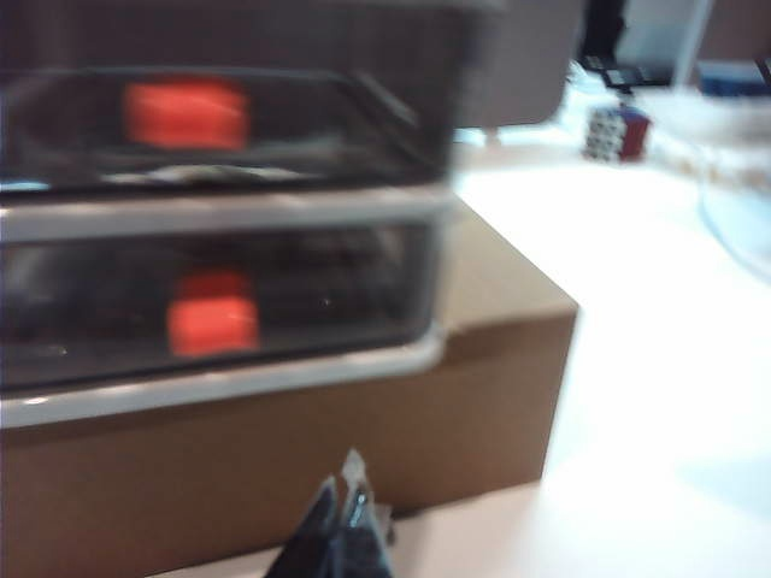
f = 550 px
The lateral offset of the brown cardboard box @ x=142, y=493 from the gripper fingertips is 76 mm left.
The estimated depth of the brown cardboard box @ x=142, y=493 from the camera is 185 mm.
